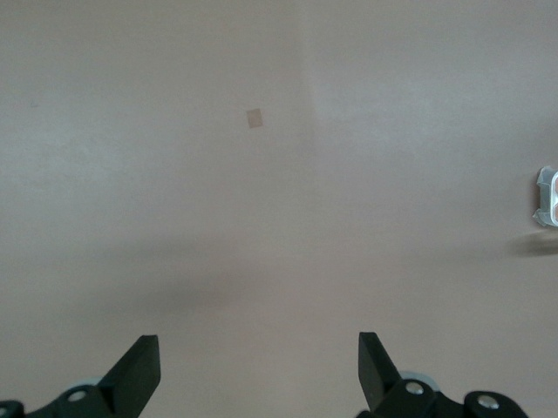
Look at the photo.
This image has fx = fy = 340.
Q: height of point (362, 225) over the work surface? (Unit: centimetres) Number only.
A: 0.0
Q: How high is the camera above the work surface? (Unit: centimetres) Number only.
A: 58.1
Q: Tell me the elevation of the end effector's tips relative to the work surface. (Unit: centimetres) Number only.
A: 42.6
